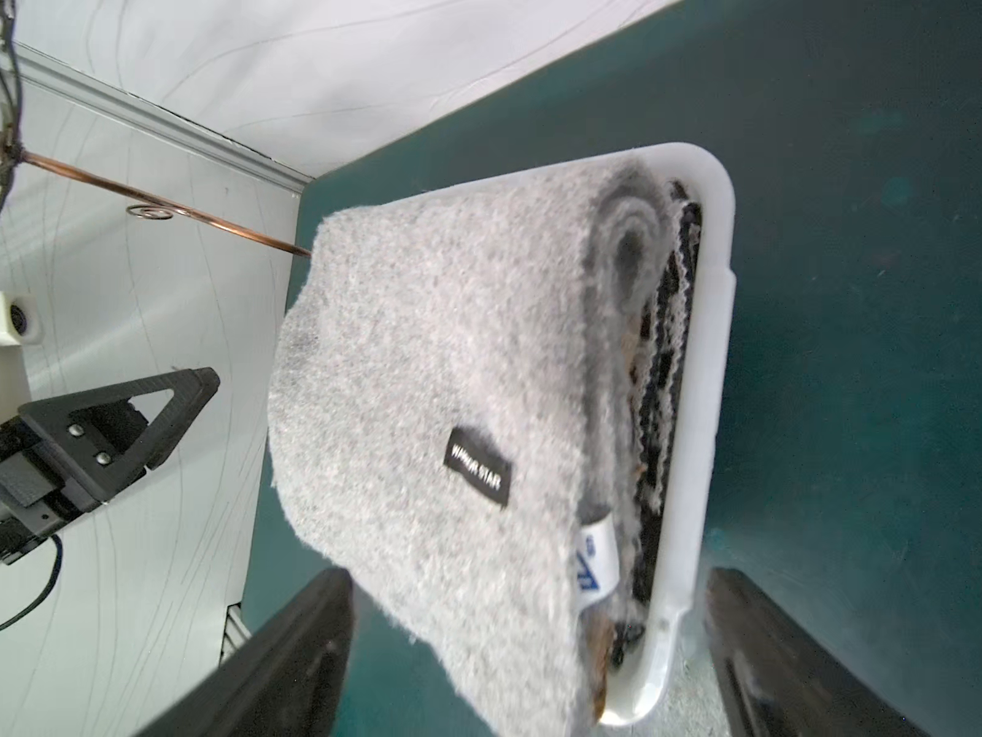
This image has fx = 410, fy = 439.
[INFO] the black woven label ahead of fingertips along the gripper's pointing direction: 7.3 cm.
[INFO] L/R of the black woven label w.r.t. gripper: Left.
